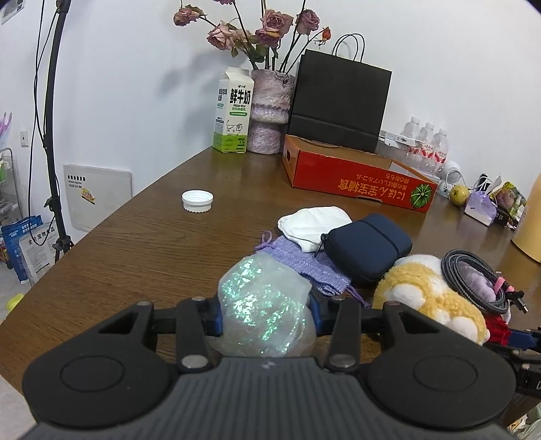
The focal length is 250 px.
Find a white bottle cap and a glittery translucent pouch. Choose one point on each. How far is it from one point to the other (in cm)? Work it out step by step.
White bottle cap: pixel (198, 200), depth ~ 31.5 cm
Glittery translucent pouch: pixel (264, 301), depth ~ 11.6 cm
Offset across the image ~ 11.2 cm
Depth offset = 31.5 - 11.6 = 19.9 cm
Straight-line distance = sqrt(offset across the image**2 + depth offset**2) = sqrt(11.2**2 + 19.9**2) = 22.8 cm
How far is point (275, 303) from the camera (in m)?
0.116
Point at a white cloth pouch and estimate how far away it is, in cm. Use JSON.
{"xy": [314, 222], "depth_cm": 30.4}
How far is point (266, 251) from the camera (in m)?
0.252
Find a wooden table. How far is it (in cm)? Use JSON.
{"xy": [142, 237], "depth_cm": 25.0}
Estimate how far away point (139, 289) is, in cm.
18.5
